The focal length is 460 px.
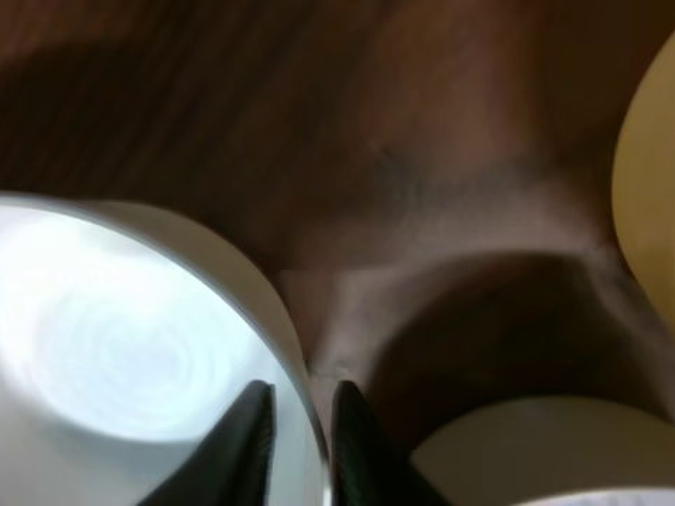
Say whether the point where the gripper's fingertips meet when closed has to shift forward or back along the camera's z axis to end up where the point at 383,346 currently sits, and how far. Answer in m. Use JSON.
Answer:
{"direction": "forward", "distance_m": 0.039}

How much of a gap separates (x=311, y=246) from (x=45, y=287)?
0.074 meters

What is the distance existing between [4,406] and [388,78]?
0.138 meters

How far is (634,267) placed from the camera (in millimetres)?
109

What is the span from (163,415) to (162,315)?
3.4 centimetres

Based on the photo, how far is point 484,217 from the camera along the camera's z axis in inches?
4.75

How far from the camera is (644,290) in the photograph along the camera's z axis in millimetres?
113

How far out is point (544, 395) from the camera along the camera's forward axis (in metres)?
0.136

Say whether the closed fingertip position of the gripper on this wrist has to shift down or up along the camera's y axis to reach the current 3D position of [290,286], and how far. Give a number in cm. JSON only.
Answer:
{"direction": "up", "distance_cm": 2.5}

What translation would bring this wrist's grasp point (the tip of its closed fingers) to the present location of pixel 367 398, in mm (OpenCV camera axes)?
(17, 10, 45)

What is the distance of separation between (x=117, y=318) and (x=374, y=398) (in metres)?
0.079

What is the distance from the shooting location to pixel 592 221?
0.120m

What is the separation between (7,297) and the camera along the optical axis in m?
0.116

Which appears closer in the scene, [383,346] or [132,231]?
[132,231]

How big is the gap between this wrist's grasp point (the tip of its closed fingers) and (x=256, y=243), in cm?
5.0

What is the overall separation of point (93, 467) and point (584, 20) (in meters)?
0.176

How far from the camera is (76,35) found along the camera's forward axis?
110 mm

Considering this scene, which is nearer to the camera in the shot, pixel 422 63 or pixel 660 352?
pixel 422 63

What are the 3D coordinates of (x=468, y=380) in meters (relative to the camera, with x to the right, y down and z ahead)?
(0.038, 0.037, 0.136)

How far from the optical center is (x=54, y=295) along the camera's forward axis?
119mm

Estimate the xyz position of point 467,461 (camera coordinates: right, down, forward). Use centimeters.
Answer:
(3.1, 5.0, 11.2)

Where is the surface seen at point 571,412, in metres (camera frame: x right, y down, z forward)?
(0.058, 0.040, 0.119)

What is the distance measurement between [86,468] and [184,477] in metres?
0.097

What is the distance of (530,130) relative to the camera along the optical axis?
0.114 meters
